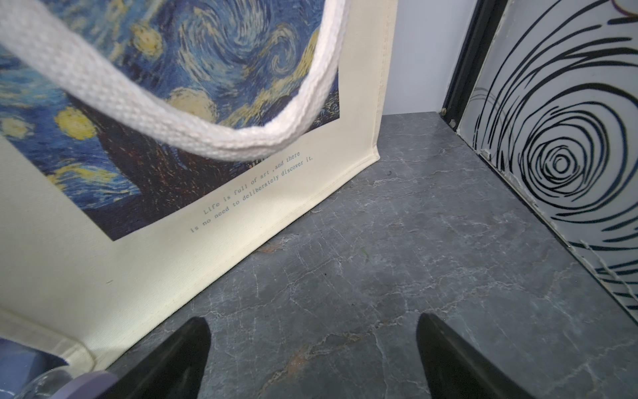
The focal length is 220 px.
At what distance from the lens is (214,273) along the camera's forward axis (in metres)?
0.216

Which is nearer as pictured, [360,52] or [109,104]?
[109,104]

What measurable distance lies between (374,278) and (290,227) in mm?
102

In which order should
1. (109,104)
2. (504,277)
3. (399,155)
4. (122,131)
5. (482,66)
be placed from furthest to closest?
(482,66) > (399,155) > (504,277) > (122,131) > (109,104)

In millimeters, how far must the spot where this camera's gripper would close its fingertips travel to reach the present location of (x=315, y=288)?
111

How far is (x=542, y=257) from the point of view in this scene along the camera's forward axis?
0.694ft

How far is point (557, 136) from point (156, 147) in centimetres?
42.0

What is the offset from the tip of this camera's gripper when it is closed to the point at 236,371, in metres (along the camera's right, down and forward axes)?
(-0.057, 0.067, 0.068)

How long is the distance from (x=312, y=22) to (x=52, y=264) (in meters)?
0.234

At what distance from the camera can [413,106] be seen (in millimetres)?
451

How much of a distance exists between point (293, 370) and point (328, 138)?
20.9 centimetres

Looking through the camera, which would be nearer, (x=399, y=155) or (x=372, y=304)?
(x=372, y=304)

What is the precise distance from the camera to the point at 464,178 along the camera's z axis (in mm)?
290

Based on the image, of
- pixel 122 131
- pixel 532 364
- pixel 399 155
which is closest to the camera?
pixel 122 131

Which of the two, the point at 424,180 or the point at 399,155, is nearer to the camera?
the point at 424,180

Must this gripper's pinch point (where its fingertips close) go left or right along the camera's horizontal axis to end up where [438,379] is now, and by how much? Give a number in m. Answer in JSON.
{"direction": "right", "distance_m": 0.045}

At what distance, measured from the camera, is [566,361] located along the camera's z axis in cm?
15.6

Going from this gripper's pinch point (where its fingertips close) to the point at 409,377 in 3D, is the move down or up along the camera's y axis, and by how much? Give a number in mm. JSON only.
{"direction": "down", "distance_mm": 65}

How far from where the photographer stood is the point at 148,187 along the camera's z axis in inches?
5.95

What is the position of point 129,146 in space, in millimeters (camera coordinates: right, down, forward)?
(-108, -29, 131)

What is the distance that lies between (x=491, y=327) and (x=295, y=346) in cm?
15.3

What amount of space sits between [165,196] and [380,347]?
19.1cm

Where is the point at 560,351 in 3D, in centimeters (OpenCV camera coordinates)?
(17.8, 10.2, 16.0)

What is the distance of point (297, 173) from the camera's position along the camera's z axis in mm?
252

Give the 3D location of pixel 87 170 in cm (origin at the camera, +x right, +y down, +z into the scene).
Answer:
(-12.7, -1.5, 12.5)

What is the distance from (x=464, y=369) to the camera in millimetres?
67

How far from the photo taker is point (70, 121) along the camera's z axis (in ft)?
0.364
